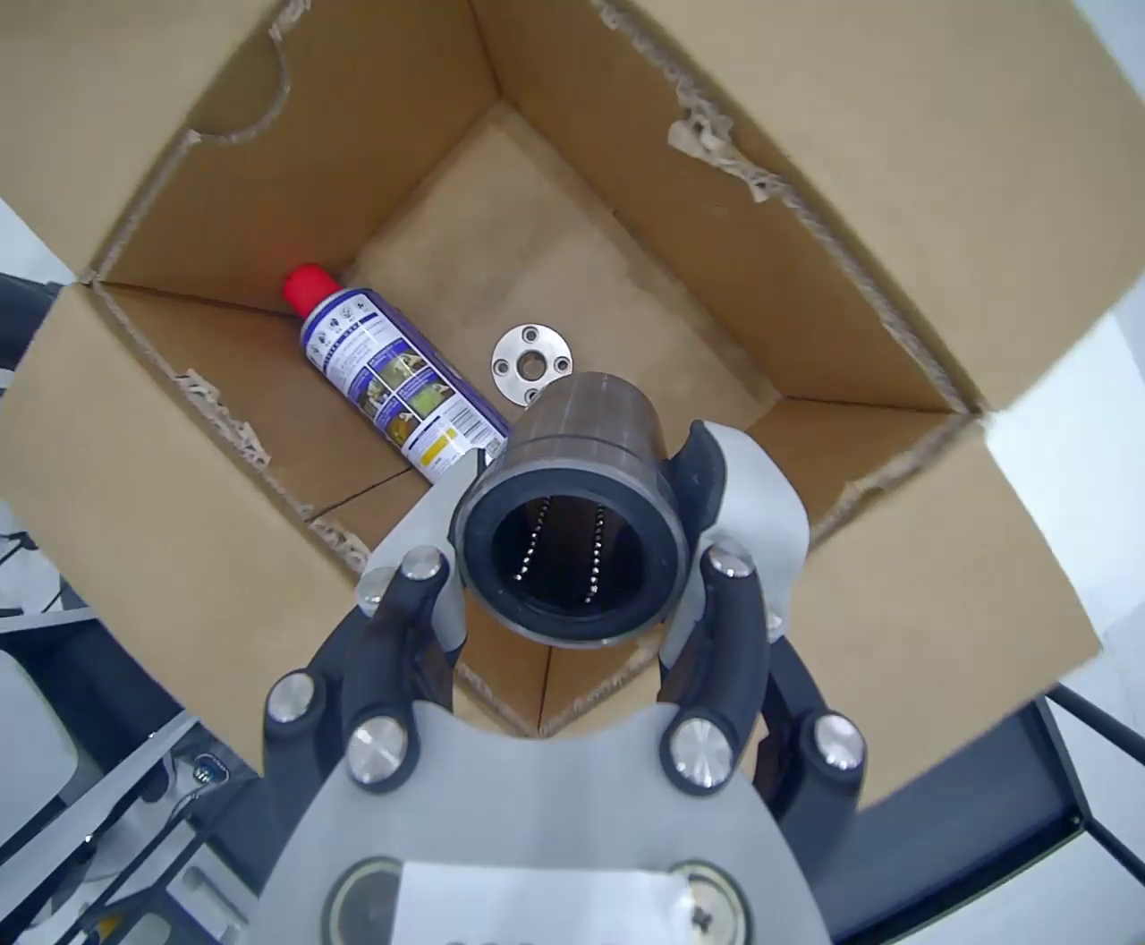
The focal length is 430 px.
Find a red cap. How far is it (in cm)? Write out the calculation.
Location: (308, 284)
Opposite edges: (288, 303), (326, 272)
Apparent span = sqrt((326 - 288)^2 + (303 - 272)^2) = 49 px
Real span ≈ 3.2 cm
Distance from the camera = focal length * real span / apparent span = 430 * 3.2 / 49 = 28.1 cm
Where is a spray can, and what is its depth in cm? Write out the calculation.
Location: (368, 349)
Opposite edges: (353, 403), (422, 335)
Apparent span = sqrt((422 - 353)^2 + (403 - 335)^2) = 97 px
Real span ≈ 6.2 cm
Distance from the camera = focal length * real span / apparent span = 430 * 6.2 / 97 = 27.5 cm
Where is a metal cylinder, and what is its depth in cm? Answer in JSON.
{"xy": [570, 542], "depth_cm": 11.6}
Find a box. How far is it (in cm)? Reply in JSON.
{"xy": [833, 227], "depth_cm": 14.5}
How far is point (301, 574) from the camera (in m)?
0.19
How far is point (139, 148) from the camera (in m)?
0.16
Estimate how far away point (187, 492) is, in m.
0.18
